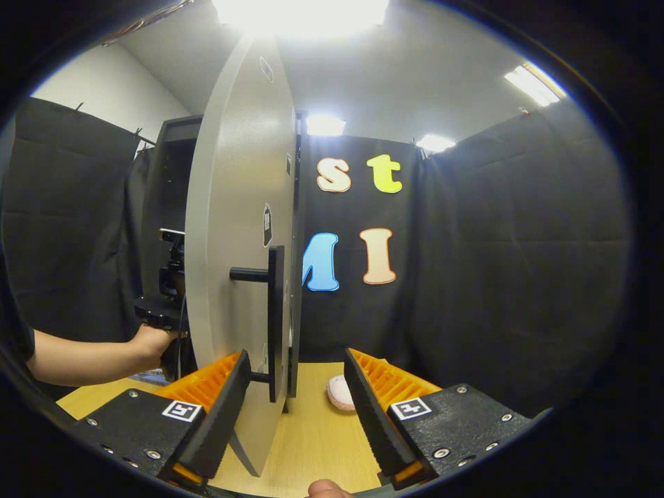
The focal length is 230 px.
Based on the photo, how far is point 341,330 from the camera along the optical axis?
3.385 ft

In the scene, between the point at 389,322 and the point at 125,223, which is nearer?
the point at 125,223

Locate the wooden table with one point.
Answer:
(308, 443)

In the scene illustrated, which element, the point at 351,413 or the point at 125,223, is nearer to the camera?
the point at 351,413

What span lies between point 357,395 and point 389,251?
3.279 ft

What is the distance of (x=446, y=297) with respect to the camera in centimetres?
88.0

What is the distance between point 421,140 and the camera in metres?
1.145

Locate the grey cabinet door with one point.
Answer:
(238,228)

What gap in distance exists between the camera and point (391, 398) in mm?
80

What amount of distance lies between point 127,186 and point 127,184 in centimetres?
1.3

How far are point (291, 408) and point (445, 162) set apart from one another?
4.025 ft

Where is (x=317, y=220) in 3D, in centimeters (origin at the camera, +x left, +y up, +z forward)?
(6.5, 15.0, 105.3)

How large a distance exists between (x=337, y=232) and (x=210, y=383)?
99.1 centimetres

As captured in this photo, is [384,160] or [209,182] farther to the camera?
[384,160]

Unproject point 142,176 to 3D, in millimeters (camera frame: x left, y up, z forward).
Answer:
(815, 411, 710)

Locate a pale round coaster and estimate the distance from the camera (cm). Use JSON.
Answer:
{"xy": [339, 393], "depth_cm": 51.0}

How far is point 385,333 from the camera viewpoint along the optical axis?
104.5 cm

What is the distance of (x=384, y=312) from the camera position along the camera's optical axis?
3.439 feet

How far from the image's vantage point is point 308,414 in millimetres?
472

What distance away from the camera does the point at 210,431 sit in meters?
0.048
